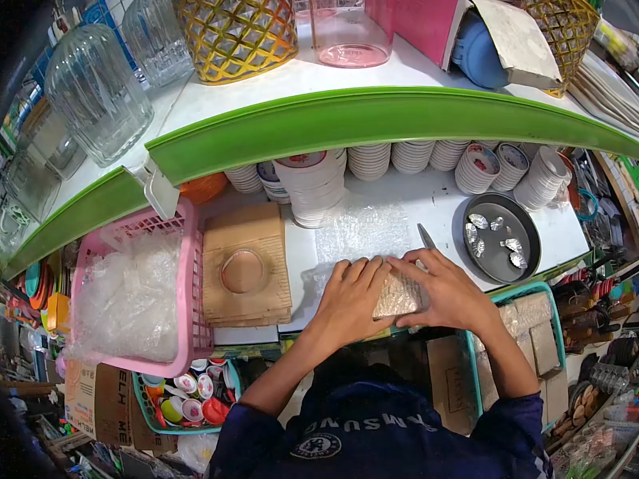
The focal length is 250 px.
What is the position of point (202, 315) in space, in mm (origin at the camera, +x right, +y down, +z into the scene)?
(-215, 137, 394)

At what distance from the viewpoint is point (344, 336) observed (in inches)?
12.23

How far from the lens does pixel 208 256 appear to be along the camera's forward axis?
1.419 feet

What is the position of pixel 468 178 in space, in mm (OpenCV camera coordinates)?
(324, -136, 451)

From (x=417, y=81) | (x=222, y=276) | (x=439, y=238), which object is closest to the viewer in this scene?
(x=417, y=81)

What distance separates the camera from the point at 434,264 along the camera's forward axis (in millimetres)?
307

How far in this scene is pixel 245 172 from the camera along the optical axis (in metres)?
0.465

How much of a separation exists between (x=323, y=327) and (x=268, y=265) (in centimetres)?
15.2

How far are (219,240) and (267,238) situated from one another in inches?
4.11

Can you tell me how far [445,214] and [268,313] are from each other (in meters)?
0.411

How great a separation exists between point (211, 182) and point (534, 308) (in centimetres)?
81.2

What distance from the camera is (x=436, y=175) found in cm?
52.2

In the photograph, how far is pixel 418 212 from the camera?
0.486 metres

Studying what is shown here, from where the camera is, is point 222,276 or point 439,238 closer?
point 222,276

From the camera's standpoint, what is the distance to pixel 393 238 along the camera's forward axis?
1.538ft

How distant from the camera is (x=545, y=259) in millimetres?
404

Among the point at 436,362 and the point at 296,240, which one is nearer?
the point at 296,240

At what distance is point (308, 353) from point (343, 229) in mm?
241

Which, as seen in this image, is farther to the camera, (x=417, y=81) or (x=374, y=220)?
(x=374, y=220)

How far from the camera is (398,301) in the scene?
13.50 inches

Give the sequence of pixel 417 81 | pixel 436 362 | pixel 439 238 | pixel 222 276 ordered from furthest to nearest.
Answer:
pixel 436 362 → pixel 439 238 → pixel 222 276 → pixel 417 81

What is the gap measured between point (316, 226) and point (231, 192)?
0.211 meters

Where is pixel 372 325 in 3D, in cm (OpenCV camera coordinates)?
(7.5, 12.5, 33.3)
